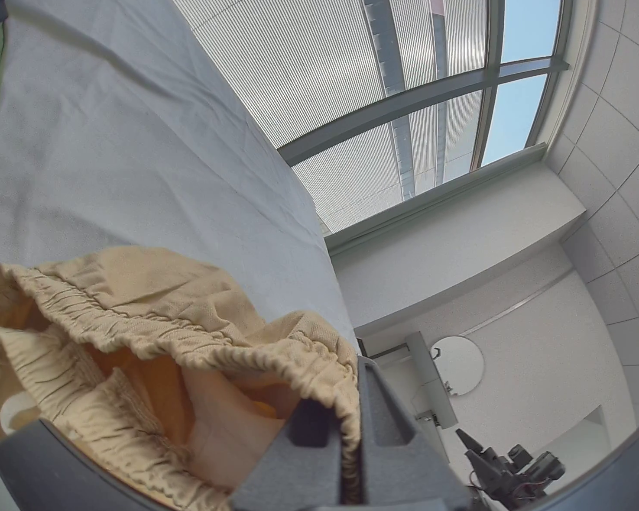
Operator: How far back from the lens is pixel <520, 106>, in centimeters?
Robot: Approximately 131.3 centimeters
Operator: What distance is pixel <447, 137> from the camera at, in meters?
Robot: Approximately 1.493 meters
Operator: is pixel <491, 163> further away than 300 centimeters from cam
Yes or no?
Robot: No
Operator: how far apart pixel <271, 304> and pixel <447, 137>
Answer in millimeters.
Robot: Approximately 1840 millimeters
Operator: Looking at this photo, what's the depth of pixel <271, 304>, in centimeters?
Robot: Approximately 52.3 centimeters
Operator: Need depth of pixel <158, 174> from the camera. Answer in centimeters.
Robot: Approximately 33.0 centimeters
